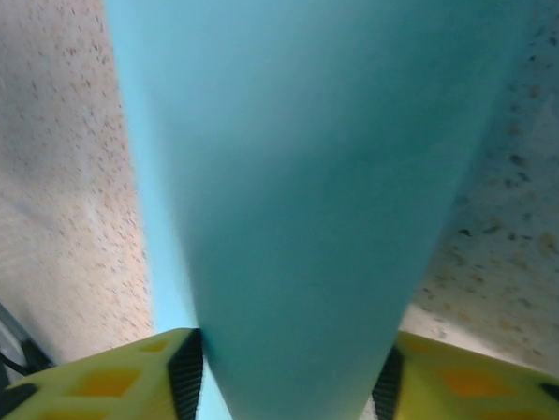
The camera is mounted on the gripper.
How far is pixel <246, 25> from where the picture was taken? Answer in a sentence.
From the lens, pixel <246, 25> is about 3.9 inches away.
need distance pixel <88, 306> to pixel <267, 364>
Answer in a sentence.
The distance separating pixel <88, 306> and pixel <267, 364> is roughly 9.1 inches.
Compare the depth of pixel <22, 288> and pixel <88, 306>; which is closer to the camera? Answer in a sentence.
Out of pixel <22, 288> and pixel <88, 306>, closest to the camera is pixel <88, 306>.
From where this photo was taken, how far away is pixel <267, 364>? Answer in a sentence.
The camera sees pixel <267, 364> at a depth of 4.0 inches.
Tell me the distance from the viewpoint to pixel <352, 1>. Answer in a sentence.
From the lens, pixel <352, 1> is about 3.2 inches away.
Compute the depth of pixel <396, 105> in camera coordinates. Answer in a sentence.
The camera is separated from pixel <396, 105> by 3.2 inches.
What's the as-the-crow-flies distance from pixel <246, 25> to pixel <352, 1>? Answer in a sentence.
distance from pixel <246, 25> to pixel <352, 1> is roughly 1.2 inches
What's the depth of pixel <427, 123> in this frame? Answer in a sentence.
The camera sees pixel <427, 123> at a depth of 3.2 inches.
